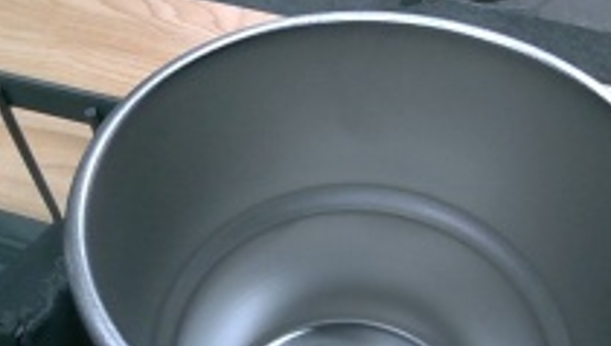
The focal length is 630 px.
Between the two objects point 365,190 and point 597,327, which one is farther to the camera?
point 365,190

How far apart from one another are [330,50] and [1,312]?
5.8 centimetres

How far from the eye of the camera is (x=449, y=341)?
12.3 centimetres

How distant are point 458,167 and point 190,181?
0.044 meters

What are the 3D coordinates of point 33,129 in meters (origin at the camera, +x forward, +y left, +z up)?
(0.296, 0.126, 0.020)

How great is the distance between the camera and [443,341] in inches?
4.89

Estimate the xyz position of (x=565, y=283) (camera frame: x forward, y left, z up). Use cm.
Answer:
(9.4, -3.9, -1.7)

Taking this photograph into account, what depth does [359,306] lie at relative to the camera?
0.131 metres

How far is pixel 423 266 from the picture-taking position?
0.120 metres

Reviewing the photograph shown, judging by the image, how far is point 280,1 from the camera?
1.552m

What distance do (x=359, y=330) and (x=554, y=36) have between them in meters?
1.479

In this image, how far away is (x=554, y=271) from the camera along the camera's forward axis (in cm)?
9.6

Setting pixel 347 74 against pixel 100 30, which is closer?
pixel 347 74

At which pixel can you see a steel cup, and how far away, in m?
(385, 289), 0.127 m

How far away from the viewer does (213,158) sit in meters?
0.097

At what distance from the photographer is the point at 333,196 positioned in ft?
0.380

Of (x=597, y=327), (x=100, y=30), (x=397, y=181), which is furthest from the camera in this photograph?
(x=100, y=30)
